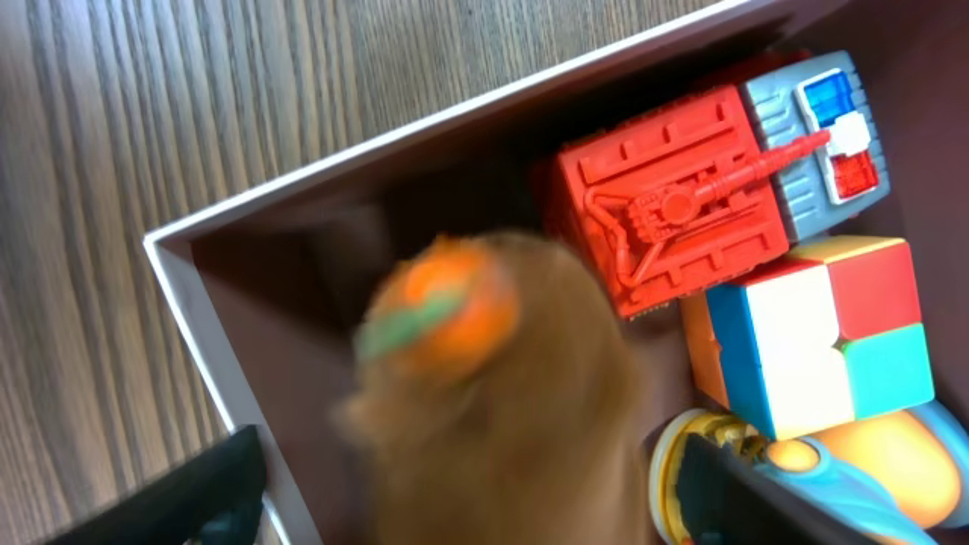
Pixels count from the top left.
Question: The gripper should steer clear of the red toy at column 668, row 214. Does that mean moving down or up in the image?
Answer: down

Question: If a person nudged the red toy into line with the gripper, toward which side of the image would they nudge it?
Answer: left

Question: In the picture, do the jaws of the gripper sit to the left or to the right of the cube at column 806, row 333?
Answer: left

Question: If the robot picked up the red toy, which way would it have to carry it in the image to reach the cube at column 806, row 333, down or up?
Answer: down

